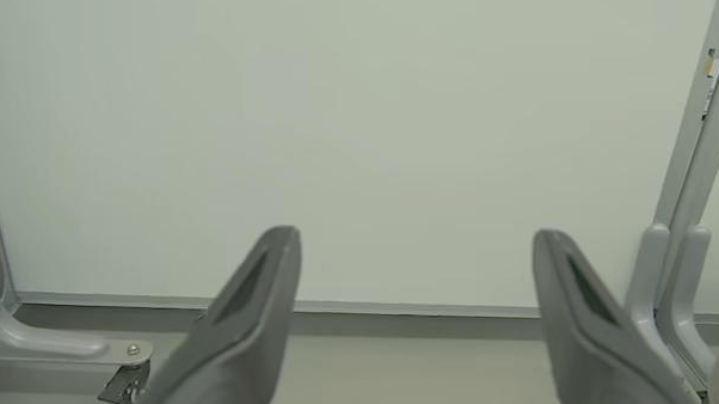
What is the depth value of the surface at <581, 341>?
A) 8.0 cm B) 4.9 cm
A
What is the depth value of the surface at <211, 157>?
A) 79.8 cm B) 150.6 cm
A
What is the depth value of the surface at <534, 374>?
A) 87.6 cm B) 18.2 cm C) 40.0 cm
A
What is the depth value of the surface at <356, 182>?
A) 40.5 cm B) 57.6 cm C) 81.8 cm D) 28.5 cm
C
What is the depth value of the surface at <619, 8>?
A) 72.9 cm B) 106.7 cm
A
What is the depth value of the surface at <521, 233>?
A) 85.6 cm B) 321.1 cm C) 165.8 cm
A
